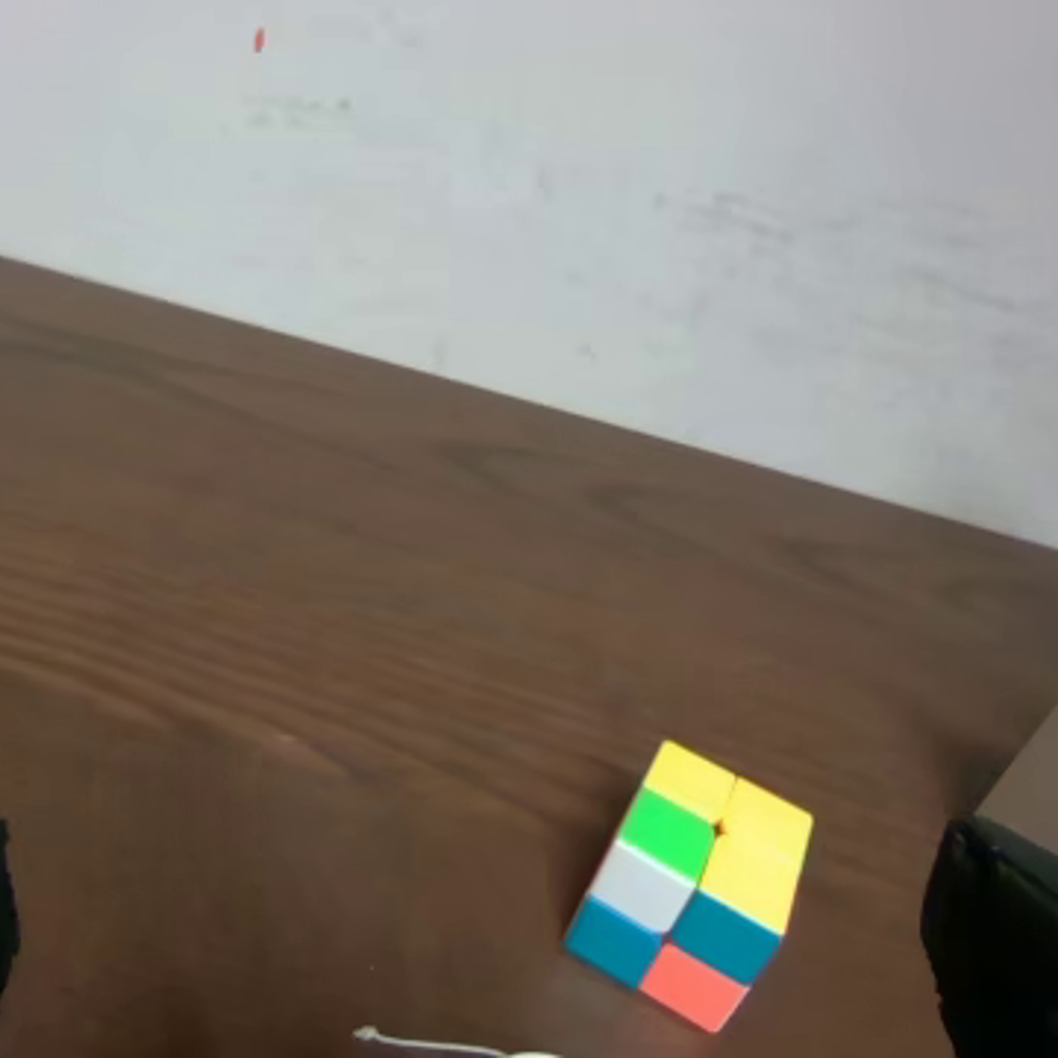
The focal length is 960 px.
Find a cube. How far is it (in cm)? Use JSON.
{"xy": [680, 921], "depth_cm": 26.0}
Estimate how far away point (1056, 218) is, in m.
0.52
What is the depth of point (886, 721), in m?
0.42
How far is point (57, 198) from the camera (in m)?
0.60
